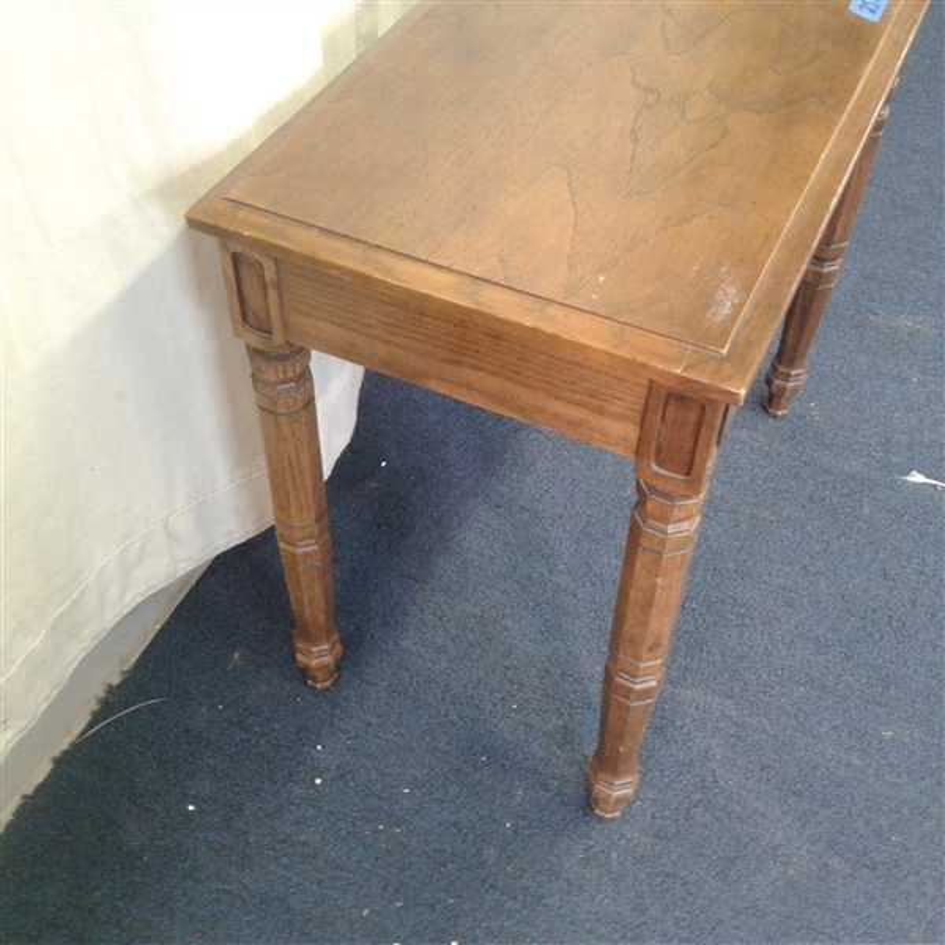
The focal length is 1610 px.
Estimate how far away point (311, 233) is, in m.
1.13
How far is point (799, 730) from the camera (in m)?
1.52
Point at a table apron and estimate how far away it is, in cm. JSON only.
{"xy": [465, 355], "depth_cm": 114.0}
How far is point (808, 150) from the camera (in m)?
1.20
